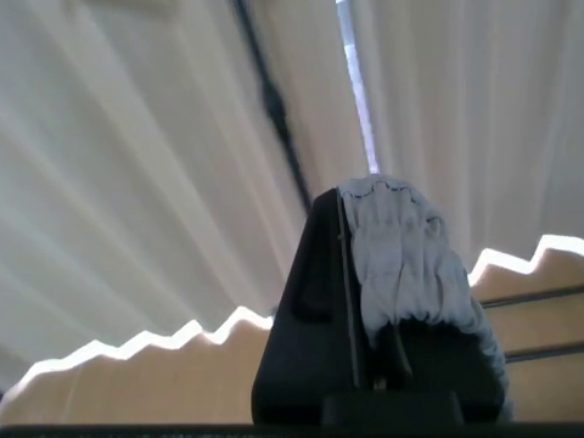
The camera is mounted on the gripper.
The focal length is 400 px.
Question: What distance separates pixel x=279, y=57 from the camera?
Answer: approximately 0.732 metres

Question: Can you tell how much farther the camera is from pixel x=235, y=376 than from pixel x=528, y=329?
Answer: approximately 0.185 metres

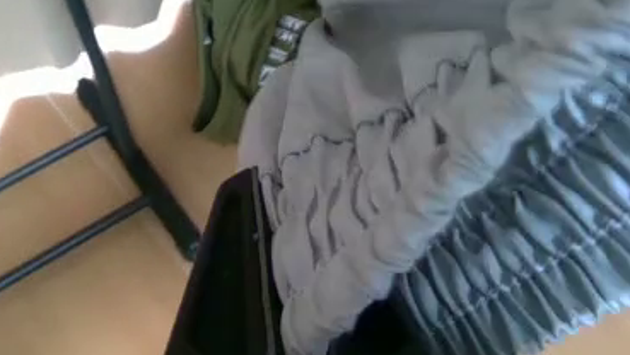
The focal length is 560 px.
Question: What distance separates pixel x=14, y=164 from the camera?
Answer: approximately 0.861 metres

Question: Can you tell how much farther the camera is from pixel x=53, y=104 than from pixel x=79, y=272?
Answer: approximately 0.144 metres

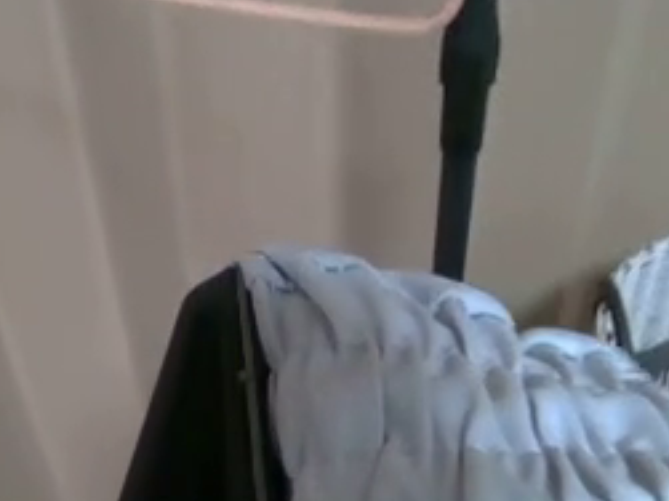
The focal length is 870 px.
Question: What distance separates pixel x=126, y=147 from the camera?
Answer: approximately 0.703 metres

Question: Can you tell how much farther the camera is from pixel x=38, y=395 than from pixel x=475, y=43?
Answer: approximately 0.291 metres

